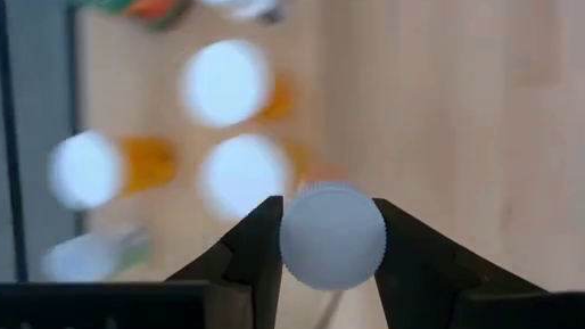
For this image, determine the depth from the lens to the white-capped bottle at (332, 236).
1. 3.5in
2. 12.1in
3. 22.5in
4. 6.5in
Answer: 1
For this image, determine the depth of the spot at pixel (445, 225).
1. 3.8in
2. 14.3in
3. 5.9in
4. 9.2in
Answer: 2
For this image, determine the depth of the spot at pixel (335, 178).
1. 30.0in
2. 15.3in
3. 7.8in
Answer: 2
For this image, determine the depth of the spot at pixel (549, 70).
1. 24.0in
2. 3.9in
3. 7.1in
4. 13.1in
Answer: 4
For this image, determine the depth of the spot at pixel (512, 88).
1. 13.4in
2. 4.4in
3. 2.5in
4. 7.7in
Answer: 1
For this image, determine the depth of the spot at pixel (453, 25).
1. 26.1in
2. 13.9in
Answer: 2
